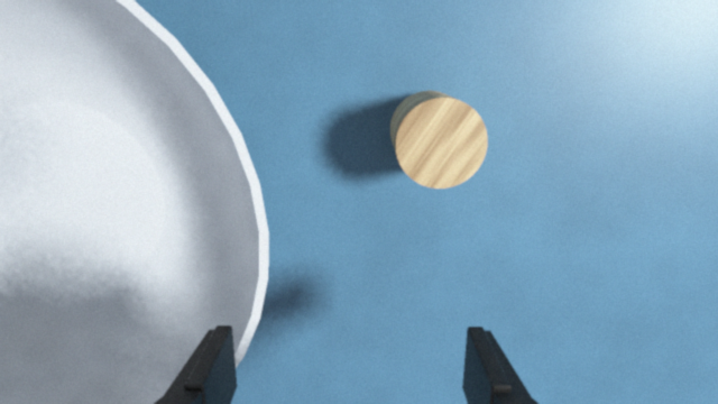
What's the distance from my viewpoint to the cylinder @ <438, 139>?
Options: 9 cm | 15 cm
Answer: 15 cm
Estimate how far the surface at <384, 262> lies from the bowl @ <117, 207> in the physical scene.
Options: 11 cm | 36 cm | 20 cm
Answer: 11 cm
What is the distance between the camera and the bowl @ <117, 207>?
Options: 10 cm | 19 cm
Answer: 19 cm
